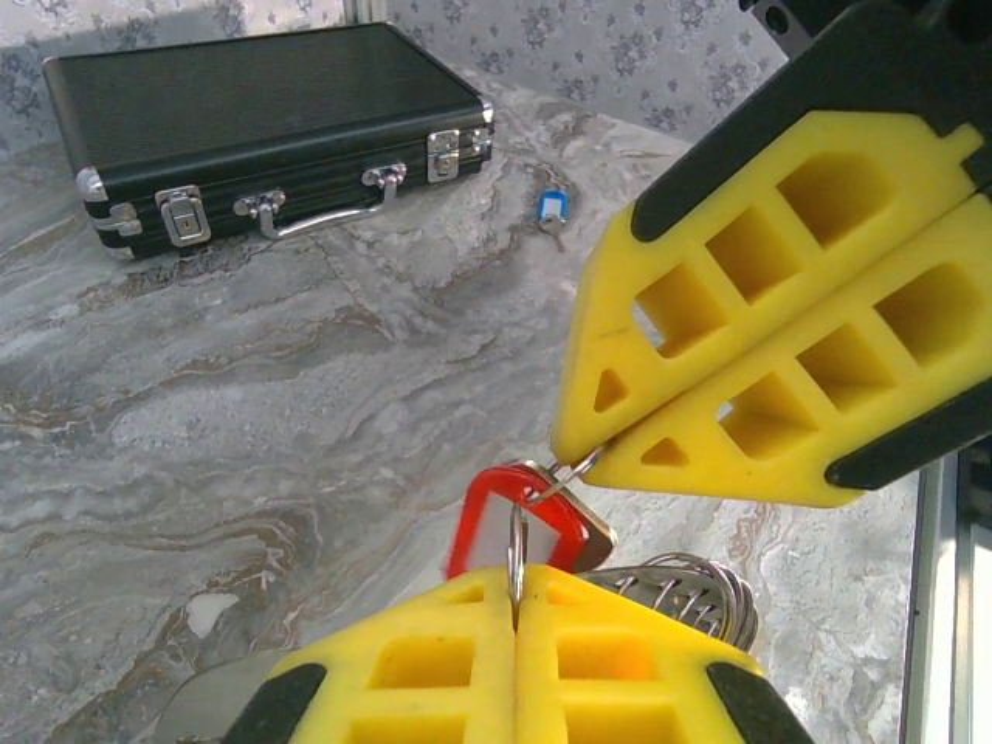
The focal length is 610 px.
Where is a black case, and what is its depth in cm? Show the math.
Location: (258, 124)
Edge pixels: (68, 161), (494, 114)
Size in the image = √((494 − 68)² + (161 − 114)²) = 429 px
True size ≈ 29.4 cm
Distance from the camera = focal length × true size / size in the image = 610 × 29.4 / 429 = 41.8 cm
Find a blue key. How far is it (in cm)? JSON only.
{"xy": [549, 206], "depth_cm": 50.1}
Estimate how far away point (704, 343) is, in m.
0.082
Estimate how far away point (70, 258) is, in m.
0.414
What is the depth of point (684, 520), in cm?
32.4
